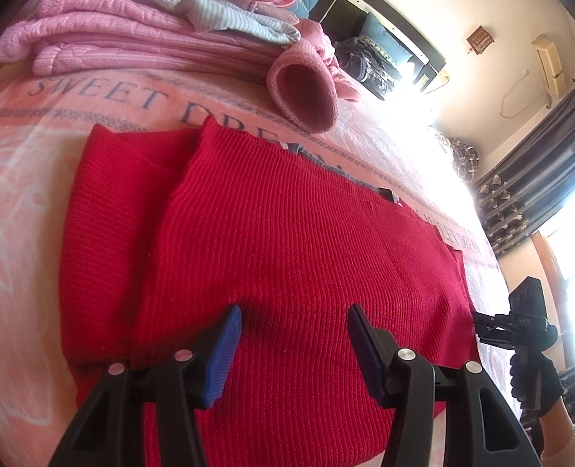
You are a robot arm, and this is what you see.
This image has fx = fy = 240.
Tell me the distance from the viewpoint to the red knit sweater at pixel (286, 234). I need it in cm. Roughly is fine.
Relative to the camera, the red knit sweater at pixel (286, 234) sits at a depth of 17 cm.
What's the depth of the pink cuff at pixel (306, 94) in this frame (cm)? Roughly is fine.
The camera sees the pink cuff at pixel (306, 94) at a depth of 27 cm.
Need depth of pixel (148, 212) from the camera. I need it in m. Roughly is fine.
Pixel (148, 212) sits 0.13 m from the camera.
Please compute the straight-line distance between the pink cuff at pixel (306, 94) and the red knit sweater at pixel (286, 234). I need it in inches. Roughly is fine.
Measured in 3D, the distance from the pink cuff at pixel (306, 94) to the red knit sweater at pixel (286, 234) is 8 in.
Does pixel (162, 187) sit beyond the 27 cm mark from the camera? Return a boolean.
False
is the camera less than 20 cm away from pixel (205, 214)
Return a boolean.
True
